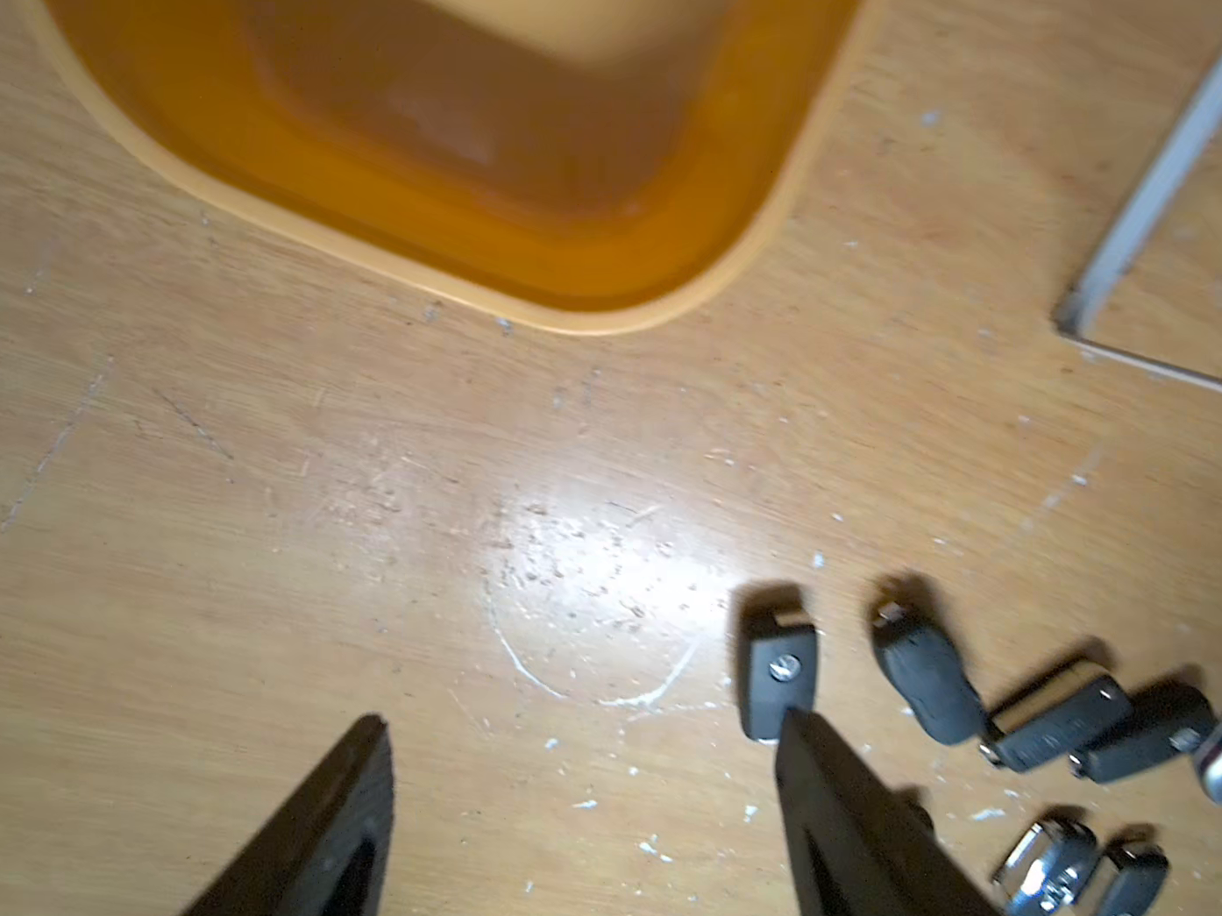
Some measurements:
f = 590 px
(1) Turned upside down by a half turn, would the image show the car key at [915, 651] in its left half? Format: JSON
Solution: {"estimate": "yes"}
(2) Which side edge of the image is the car key at [915, 651] not close to, right or left? Format: JSON
Solution: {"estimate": "left"}
